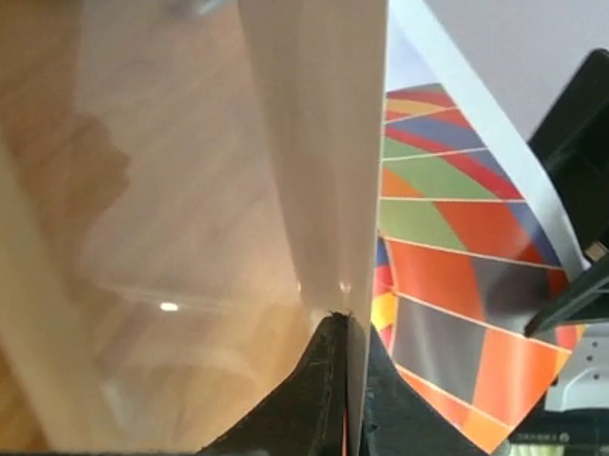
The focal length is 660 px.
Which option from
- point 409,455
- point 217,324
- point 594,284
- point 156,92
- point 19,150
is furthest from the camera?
point 217,324

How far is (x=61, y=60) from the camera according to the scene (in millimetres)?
290

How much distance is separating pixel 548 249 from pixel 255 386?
7.92 inches

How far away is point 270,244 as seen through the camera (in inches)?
17.47

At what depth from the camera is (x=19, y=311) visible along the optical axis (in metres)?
0.26

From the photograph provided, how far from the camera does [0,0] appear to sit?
263 mm

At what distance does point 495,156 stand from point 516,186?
0.02 m

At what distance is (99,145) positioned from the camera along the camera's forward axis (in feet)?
1.00

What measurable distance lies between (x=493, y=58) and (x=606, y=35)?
0.412 feet

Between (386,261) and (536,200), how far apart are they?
0.243ft

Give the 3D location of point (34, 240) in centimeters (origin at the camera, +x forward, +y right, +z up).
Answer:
(26.9, -10.6, -0.5)

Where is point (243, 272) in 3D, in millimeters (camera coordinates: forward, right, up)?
(411, -37, -28)

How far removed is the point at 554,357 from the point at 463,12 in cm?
52.4

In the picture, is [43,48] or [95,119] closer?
[43,48]

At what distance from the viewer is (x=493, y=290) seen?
0.31 metres

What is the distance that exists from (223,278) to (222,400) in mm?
70

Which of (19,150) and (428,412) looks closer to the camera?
(428,412)

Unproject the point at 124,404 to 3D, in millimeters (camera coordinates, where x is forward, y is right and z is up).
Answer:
(306, -82, -81)

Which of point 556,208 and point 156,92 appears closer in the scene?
point 556,208

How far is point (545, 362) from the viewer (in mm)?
326

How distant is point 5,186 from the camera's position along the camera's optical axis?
0.26m

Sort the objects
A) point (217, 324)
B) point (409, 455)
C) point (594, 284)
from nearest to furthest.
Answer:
point (409, 455) → point (594, 284) → point (217, 324)

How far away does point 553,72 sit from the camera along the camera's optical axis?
0.76 m
